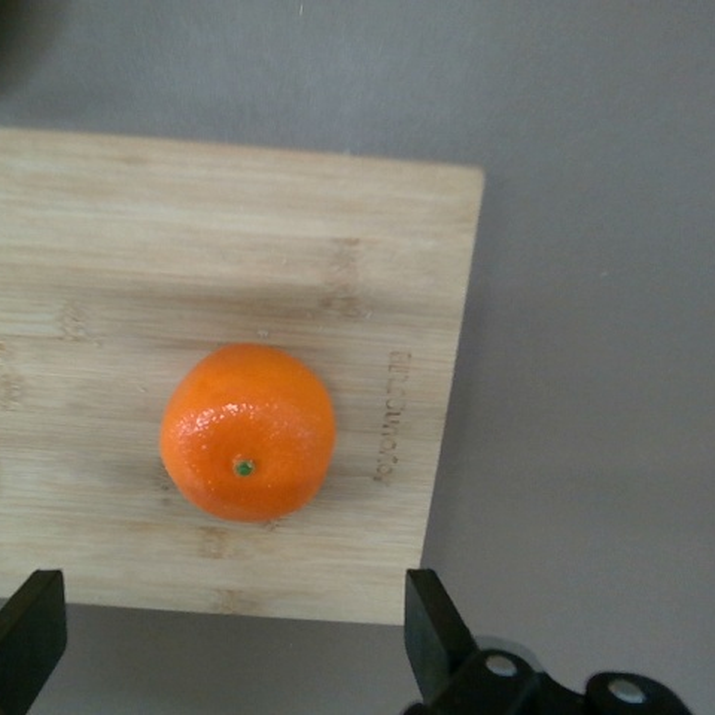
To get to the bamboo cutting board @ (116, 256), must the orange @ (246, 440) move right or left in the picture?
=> Left
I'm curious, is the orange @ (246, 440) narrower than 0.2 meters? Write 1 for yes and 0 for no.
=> 1
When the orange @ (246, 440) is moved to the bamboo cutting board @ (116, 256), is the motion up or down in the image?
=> Up
